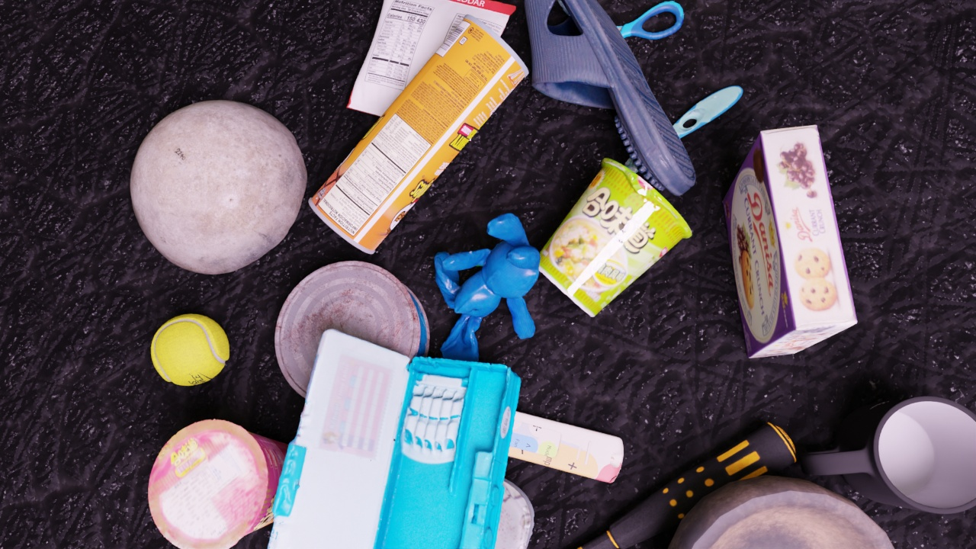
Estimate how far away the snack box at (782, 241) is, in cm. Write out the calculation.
Opposite edges: (764, 131), (804, 349)
Real span parallel to the image plane ≈ 17.1 cm
Apparent span = √((804 - 764)² + (349 - 131)²) = 222 px
Focal length ≈ 700 px
Distance from the camera = focal length × real span / apparent span = 700 × 17.1 / 222 = 53.9 cm
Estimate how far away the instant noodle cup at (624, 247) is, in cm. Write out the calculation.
Opposite edges: (654, 188), (562, 292)
Real span parallel to the image plane ≈ 11.8 cm
Apparent span = √((654 - 562)² + (292 - 188)²) = 139 px
Distance from the camera = focal length × real span / apparent span = 700 × 11.8 / 139 = 59.4 cm
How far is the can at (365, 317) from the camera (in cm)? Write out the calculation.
Opposite edges: (275, 354), (420, 303)
Real span parallel to the image plane ≈ 13.8 cm
Apparent span = √((420 - 275)² + (354 - 303)²) = 154 px
Distance from the camera = focal length × real span / apparent span = 700 × 13.8 / 154 = 62.7 cm
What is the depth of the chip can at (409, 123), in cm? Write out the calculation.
Opposite edges: (504, 40), (336, 234)
Real span parallel to the image plane ≈ 23.0 cm
Apparent span = √((504 - 336)² + (234 - 40)²) = 257 px
Distance from the camera = focal length × real span / apparent span = 700 × 23.0 / 257 = 62.6 cm
